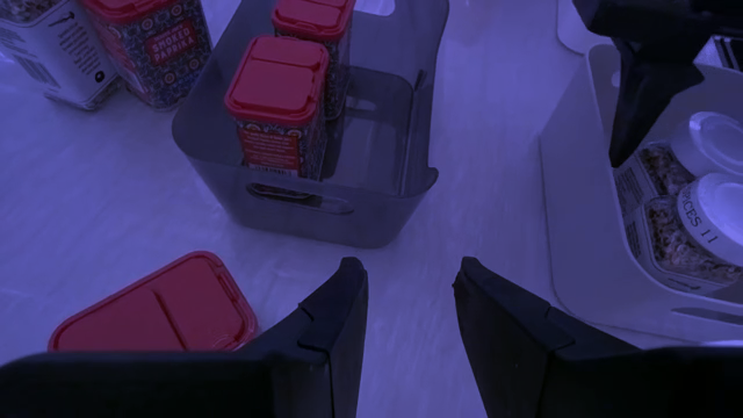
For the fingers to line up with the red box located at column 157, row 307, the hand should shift 10 cm left.
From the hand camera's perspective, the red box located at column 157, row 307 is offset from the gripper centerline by 3 cm down.
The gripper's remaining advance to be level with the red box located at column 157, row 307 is 3 cm.
